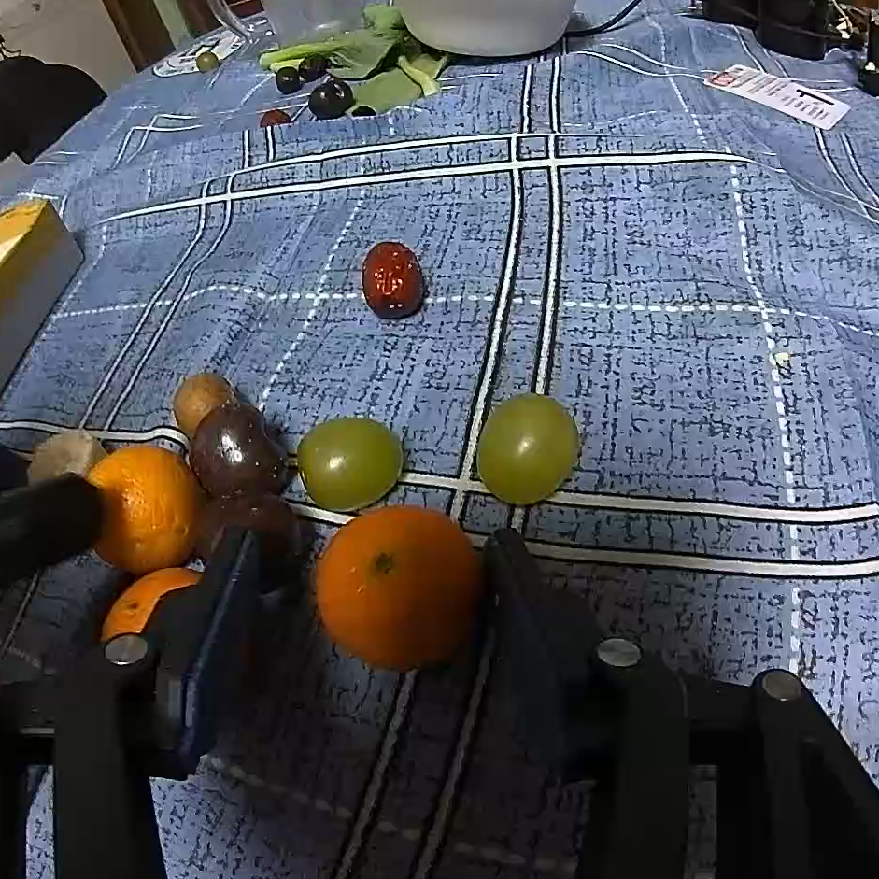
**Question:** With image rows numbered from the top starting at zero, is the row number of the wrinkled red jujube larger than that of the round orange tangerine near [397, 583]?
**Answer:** No.

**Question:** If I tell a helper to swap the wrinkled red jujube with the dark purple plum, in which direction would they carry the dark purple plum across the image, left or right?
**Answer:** Right.

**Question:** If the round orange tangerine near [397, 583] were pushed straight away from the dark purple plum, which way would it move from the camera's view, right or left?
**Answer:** Right.

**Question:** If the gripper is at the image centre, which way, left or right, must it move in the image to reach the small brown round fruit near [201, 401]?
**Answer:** Left.

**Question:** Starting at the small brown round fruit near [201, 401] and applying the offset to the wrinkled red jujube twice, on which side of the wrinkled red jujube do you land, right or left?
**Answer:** Right.

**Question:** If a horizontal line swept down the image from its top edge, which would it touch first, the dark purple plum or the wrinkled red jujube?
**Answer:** The wrinkled red jujube.

